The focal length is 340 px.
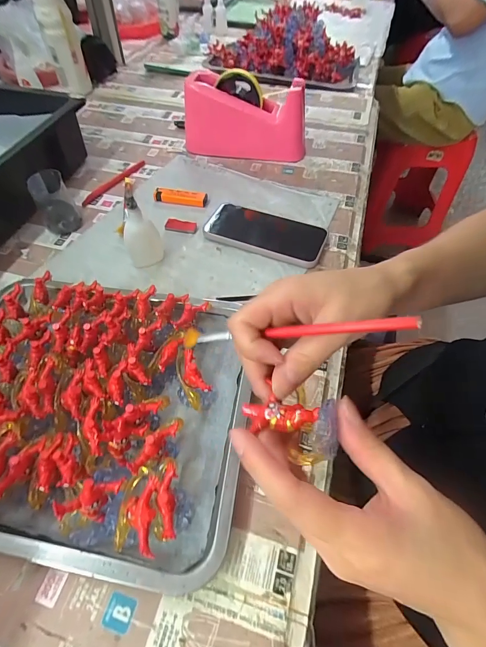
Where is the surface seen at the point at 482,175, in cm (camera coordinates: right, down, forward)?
(138.2, -85.8, 204.7)

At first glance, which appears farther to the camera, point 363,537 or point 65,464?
point 65,464

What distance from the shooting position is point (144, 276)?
43.9 cm

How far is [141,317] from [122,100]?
67.0 cm

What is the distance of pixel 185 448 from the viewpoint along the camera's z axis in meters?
0.302

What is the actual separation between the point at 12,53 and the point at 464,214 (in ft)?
6.521

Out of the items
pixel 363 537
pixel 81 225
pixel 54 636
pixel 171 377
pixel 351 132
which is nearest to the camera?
pixel 363 537

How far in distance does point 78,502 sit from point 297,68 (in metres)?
0.918

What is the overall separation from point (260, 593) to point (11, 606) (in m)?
0.183

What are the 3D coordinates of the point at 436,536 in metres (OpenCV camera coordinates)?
(0.084, 0.094, 0.150)

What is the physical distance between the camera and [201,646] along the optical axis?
0.222 meters

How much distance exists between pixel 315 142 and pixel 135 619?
0.708 meters

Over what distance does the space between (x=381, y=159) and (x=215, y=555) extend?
136.0 cm

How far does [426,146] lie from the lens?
1227 mm

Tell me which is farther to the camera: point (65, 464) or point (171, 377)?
point (171, 377)

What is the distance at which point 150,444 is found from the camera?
0.837 feet

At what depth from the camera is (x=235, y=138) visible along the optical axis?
22.99 inches

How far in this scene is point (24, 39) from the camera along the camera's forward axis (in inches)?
30.89

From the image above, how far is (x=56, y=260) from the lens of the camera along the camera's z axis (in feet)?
1.499

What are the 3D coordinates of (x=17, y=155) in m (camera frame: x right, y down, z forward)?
(-0.307, -0.228, 0.446)

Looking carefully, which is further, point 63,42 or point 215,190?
point 63,42

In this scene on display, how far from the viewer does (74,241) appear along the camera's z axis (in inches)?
18.96

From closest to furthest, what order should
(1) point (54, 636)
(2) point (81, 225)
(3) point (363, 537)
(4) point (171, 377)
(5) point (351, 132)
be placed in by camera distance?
(3) point (363, 537) < (1) point (54, 636) < (4) point (171, 377) < (2) point (81, 225) < (5) point (351, 132)
